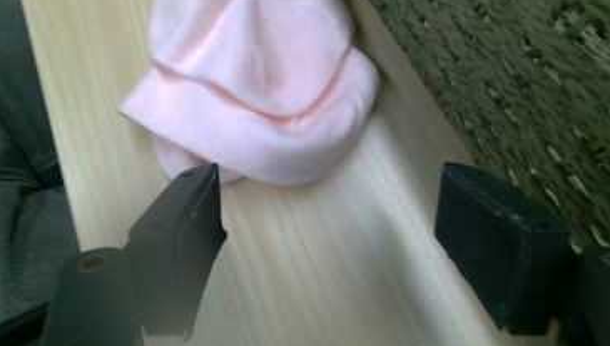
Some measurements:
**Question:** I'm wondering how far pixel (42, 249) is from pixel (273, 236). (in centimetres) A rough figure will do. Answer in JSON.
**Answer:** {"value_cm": 19}

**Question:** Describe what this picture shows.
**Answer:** A folded piece of pale pink fabric lies on a light wooden surface beside a dark green woven object, with two black gripper fingers in the foreground.

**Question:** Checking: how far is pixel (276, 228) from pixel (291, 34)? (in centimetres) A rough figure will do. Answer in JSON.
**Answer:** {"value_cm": 8}

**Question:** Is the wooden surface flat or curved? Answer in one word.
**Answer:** Flat

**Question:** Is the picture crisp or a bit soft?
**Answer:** The picture is a bit soft and lacks fine detail.

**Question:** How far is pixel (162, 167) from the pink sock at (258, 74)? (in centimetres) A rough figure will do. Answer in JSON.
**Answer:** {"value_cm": 6}

